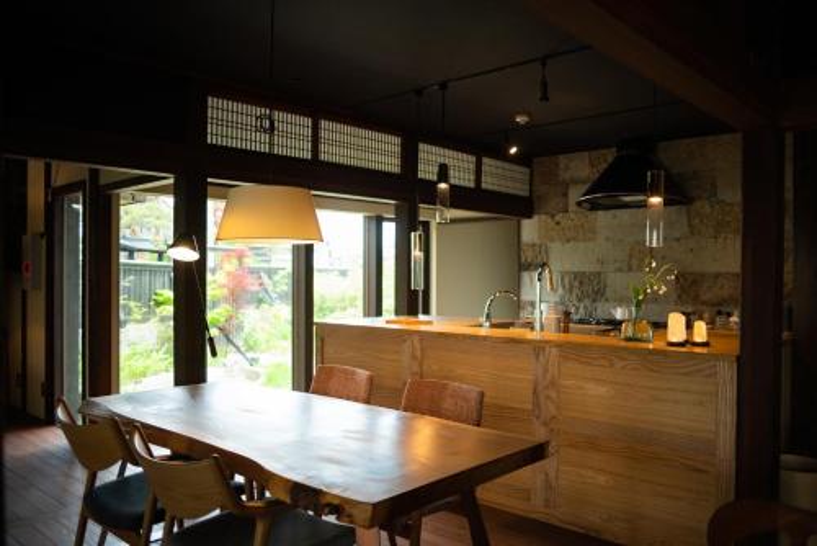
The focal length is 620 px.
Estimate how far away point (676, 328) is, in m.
2.836
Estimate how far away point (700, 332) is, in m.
2.842
